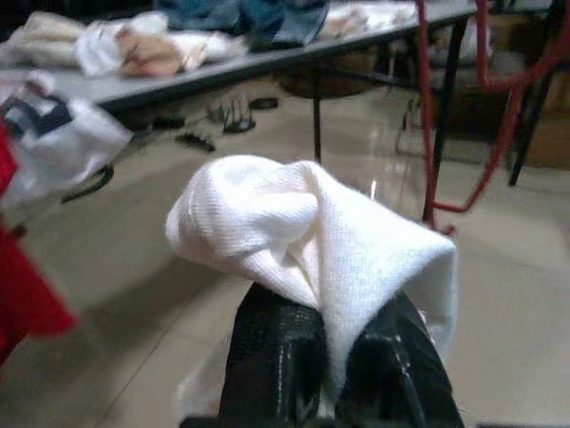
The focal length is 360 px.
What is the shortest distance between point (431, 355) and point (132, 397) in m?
1.044

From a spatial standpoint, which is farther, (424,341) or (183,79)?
(183,79)

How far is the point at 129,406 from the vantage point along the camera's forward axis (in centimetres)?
89.2

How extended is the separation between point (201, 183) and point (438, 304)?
0.059 meters

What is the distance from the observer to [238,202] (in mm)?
67

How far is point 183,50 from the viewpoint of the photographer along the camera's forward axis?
58.7 cm

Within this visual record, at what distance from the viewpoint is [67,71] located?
2.222 ft

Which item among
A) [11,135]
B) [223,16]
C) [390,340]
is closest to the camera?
[390,340]

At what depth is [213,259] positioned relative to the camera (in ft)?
0.222

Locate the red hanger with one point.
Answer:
[427,116]

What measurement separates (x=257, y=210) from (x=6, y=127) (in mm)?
478

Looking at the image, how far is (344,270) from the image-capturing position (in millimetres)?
63

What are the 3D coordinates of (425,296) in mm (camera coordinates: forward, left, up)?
(81, -30, -18)

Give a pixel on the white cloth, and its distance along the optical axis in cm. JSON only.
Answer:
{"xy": [312, 235], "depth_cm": 6.9}

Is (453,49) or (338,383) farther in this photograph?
(453,49)

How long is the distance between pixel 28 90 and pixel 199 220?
0.515m

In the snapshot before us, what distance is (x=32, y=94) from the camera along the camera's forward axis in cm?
44.5

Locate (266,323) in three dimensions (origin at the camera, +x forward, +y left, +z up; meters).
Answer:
(0.063, 0.004, -0.019)

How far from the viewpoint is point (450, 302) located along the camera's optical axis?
82 mm
